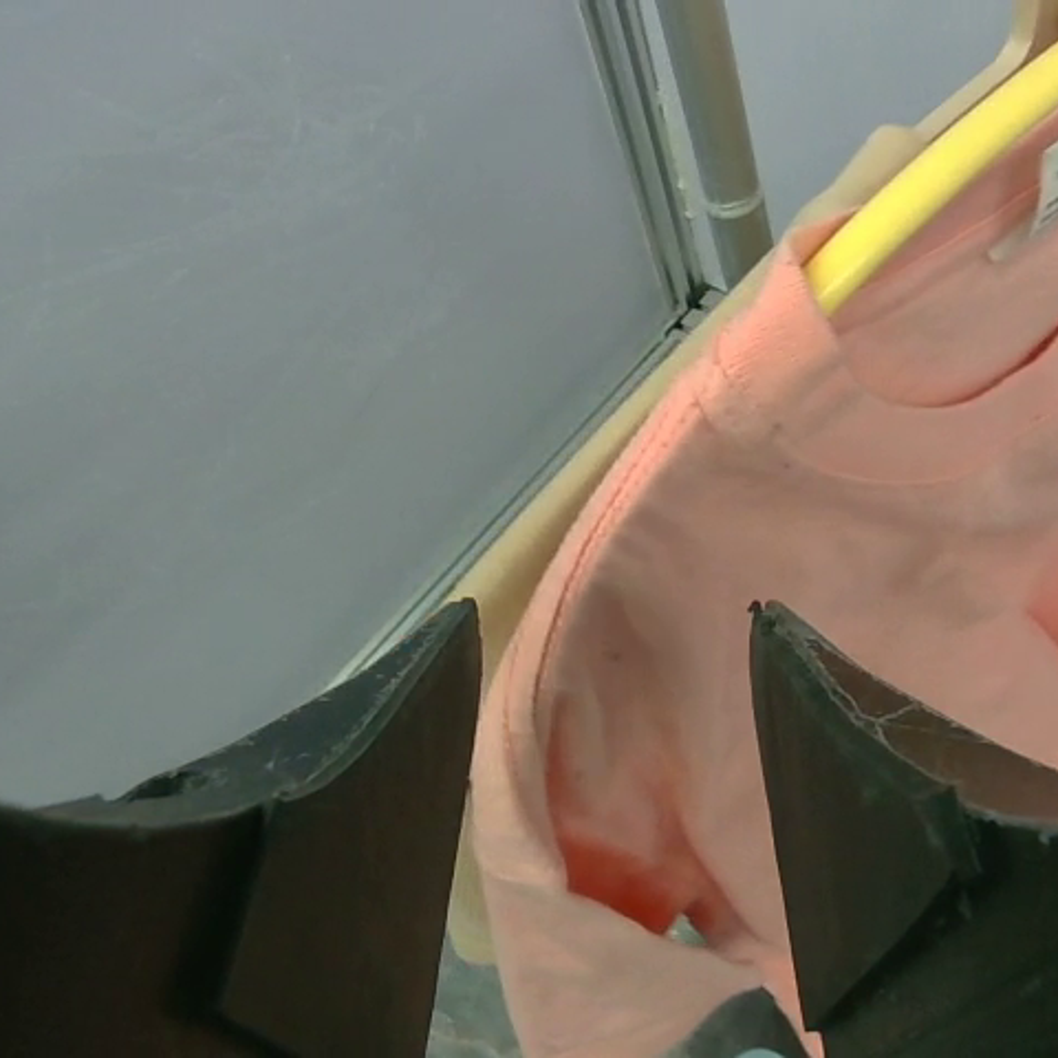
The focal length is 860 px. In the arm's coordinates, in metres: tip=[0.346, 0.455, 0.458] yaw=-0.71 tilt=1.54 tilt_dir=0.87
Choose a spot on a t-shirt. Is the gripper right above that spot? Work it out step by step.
T-shirt: at (1032, 479)
Where the gripper would land: (702, 792)
Error right in the image ~ 0.101 m
Error up in the image ~ 0.084 m
Image right, in the arm's axes = (cos(yaw), sin(yaw)) = (cos(-0.71), sin(-0.71)) = (0.758, -0.652)
Image up, in the arm's axes = (-sin(yaw), cos(yaw)) = (0.652, 0.758)
Move = error right * image right + error up * image up = 0.101 * (0.758, -0.652) + 0.084 * (0.652, 0.758) = (0.131, -0.002) m
New position = tip + move = (0.346, 0.455) + (0.131, -0.002) = (0.477, 0.453) m
Length of the move = sqrt(0.131**2 + (-0.002)**2) = 0.131 m
Lined up (within 0.02 m)? 0.131 >= 0.02, so no
